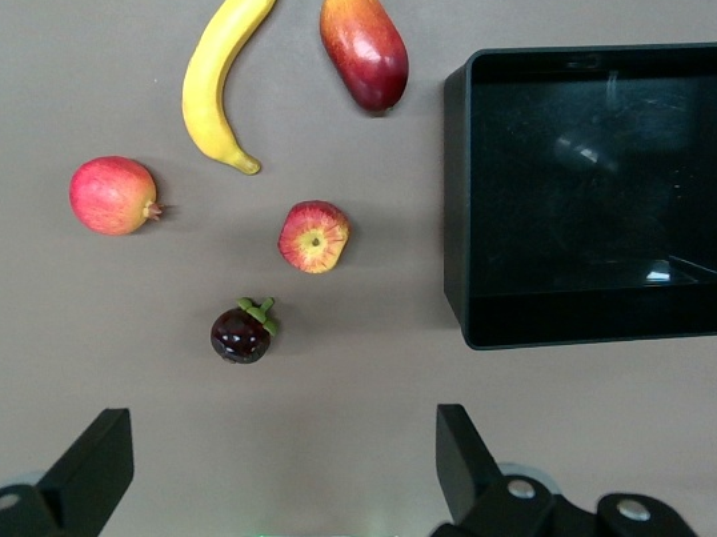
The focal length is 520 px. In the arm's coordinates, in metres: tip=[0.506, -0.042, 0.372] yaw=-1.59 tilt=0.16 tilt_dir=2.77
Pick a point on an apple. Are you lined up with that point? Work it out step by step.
Apple: pixel (313, 233)
Going straight down, the gripper lands at: (328, 202)
Offset right in the picture: about -0.014 m
Offset up in the picture: about -0.023 m
Picture right, in the arm's axes = (cos(yaw), sin(yaw)) = (cos(-1.59), sin(-1.59)) = (-0.019, -1.000)
Picture up, in the arm's axes = (-sin(yaw), cos(yaw)) = (1.000, -0.019)
Move = offset right * picture right + offset up * picture up = -0.014 * (-0.019, -1.000) + (-0.023) * (1.000, -0.019) = (-0.023, 0.014) m
Goal = tip + move = (0.506, -0.042) + (-0.023, 0.014) = (0.483, -0.028) m
Length of the move = sqrt((-0.023)^2 + 0.014^2) = 0.027 m
Lined up (within 0.02 m)? 0.027 >= 0.02, so no
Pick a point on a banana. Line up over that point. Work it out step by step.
Banana: pixel (245, 7)
Going straight down, the gripper lands at: (328, 202)
Offset right in the picture: about -0.071 m
Offset up in the picture: about 0.181 m
Picture right, in the arm's axes = (cos(yaw), sin(yaw)) = (cos(-1.59), sin(-1.59)) = (-0.019, -1.000)
Picture up, in the arm's axes = (-sin(yaw), cos(yaw)) = (1.000, -0.019)
Move = offset right * picture right + offset up * picture up = -0.071 * (-0.019, -1.000) + 0.181 * (1.000, -0.019) = (0.182, 0.068) m
Goal = tip + move = (0.506, -0.042) + (0.182, 0.068) = (0.688, 0.026) m
Length of the move = sqrt(0.182^2 + 0.068^2) = 0.194 m
Lined up before the move (within 0.02 m)? 0.194 >= 0.02, so no
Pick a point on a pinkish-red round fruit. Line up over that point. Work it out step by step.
Pinkish-red round fruit: pixel (112, 189)
Going straight down, the gripper lands at: (328, 202)
Offset right in the picture: about -0.197 m
Offset up in the picture: about 0.021 m
Picture right, in the arm's axes = (cos(yaw), sin(yaw)) = (cos(-1.59), sin(-1.59)) = (-0.019, -1.000)
Picture up, in the arm's axes = (-sin(yaw), cos(yaw)) = (1.000, -0.019)
Move = offset right * picture right + offset up * picture up = -0.197 * (-0.019, -1.000) + 0.021 * (1.000, -0.019) = (0.025, 0.197) m
Goal = tip + move = (0.506, -0.042) + (0.025, 0.197) = (0.531, 0.155) m
Length of the move = sqrt(0.025^2 + 0.197^2) = 0.199 m
Lined up before the move (within 0.02 m)? 0.199 >= 0.02, so no
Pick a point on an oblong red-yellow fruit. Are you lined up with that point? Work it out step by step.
Oblong red-yellow fruit: pixel (361, 40)
Going straight down, the gripper lands at: (328, 202)
Offset right in the picture: about 0.032 m
Offset up in the picture: about 0.147 m
Picture right, in the arm's axes = (cos(yaw), sin(yaw)) = (cos(-1.59), sin(-1.59)) = (-0.019, -1.000)
Picture up, in the arm's axes = (-sin(yaw), cos(yaw)) = (1.000, -0.019)
Move = offset right * picture right + offset up * picture up = 0.032 * (-0.019, -1.000) + 0.147 * (1.000, -0.019) = (0.146, -0.035) m
Goal = tip + move = (0.506, -0.042) + (0.146, -0.035) = (0.652, -0.077) m
Length of the move = sqrt(0.146^2 + (-0.035)^2) = 0.150 m
Lined up (within 0.02 m)? 0.150 >= 0.02, so no
